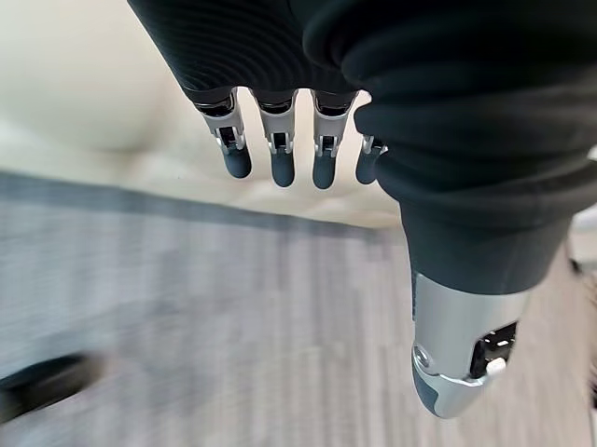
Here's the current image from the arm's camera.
(1) Work out how far the spot at pixel (274, 155) is from the camera's viewpoint. Roughly is fine.
Solution: approx. 17 cm
(2) which is nearer, the spot at pixel (414, 28) or the spot at pixel (436, 371)
Solution: the spot at pixel (414, 28)
(3) For this image, is the spot at pixel (583, 186) less than 3 cm away from the camera? Yes or no?
Solution: no
